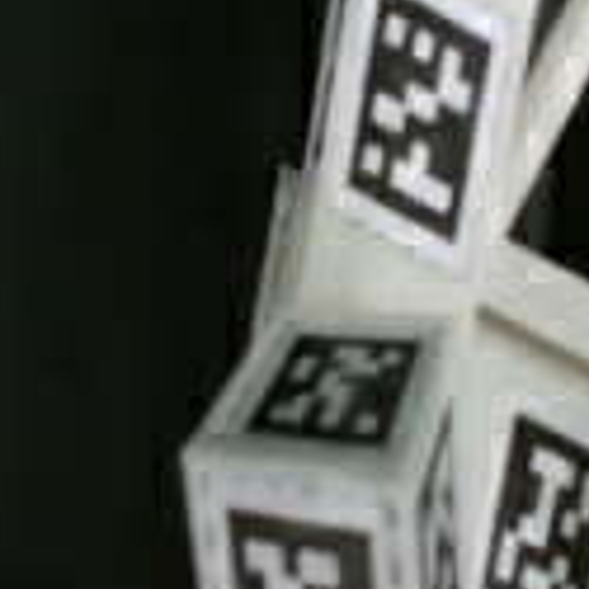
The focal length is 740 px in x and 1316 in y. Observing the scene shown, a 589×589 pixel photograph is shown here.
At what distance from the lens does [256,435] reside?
0.317ft

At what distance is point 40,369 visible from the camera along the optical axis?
0.729ft

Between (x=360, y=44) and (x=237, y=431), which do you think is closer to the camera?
(x=237, y=431)

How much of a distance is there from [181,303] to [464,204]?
11.7cm

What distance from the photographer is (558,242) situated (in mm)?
222

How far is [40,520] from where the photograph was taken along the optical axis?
22.6 centimetres

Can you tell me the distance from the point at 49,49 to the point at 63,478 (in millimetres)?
71

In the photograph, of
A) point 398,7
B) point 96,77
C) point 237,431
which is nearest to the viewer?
point 237,431

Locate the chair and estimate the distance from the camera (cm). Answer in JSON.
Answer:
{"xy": [365, 539], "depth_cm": 8.8}

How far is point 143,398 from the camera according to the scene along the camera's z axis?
0.225 metres

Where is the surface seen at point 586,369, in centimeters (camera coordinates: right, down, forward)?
(5.4, 0.8, 13.7)

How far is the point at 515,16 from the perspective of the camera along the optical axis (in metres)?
0.123

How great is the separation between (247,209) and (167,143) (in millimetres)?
26

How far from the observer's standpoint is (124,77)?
21.7 cm

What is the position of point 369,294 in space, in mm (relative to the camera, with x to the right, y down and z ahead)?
(13, 0, 126)

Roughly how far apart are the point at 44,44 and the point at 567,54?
146 mm

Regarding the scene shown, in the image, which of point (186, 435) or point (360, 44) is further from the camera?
point (186, 435)

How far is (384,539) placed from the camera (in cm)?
8.7
